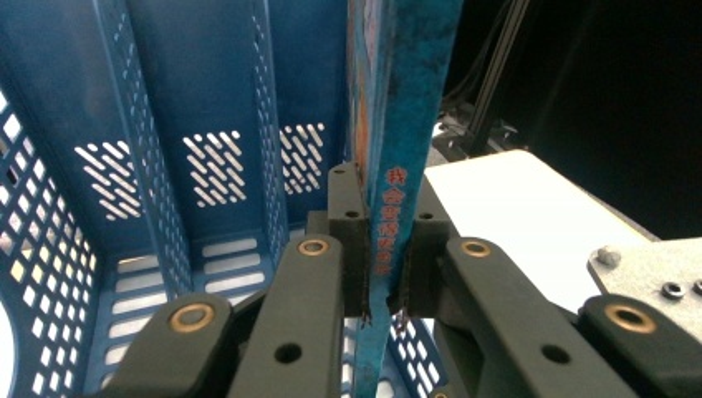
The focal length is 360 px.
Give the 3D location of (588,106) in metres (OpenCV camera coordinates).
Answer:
(0.897, -0.342, 1.332)

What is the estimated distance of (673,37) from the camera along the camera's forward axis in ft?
3.412

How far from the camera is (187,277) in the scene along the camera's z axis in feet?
1.091

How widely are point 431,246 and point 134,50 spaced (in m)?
0.256

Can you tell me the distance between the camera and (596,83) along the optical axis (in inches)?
50.34

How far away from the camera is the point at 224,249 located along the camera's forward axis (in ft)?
1.299

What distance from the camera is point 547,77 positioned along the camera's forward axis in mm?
1474

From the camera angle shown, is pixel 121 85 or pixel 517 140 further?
pixel 517 140

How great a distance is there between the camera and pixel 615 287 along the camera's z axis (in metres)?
0.096

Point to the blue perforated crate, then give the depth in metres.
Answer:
(189,166), 0.336 metres

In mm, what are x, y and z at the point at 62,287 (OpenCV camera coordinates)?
(-217, 68, 269)

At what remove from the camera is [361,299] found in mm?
92

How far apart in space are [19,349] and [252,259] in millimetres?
202

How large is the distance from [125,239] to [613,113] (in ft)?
4.906

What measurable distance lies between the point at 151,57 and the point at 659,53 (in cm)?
139.7

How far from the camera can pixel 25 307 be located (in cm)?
22.2

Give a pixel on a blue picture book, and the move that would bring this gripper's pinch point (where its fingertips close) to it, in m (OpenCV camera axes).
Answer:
(406, 108), offset (-0.001, -0.022, -0.049)

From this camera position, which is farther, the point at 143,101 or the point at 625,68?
the point at 625,68

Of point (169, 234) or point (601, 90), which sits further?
point (601, 90)
